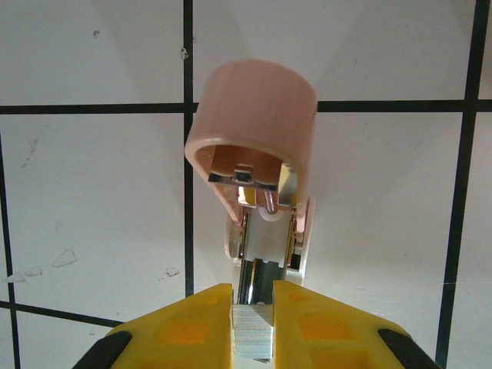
From the end effector fingertips to the staples at column 253, row 332 it is 11 mm.
To line the gripper up with the stapler at column 253, row 130 in its own frame, it must move 59 mm up.
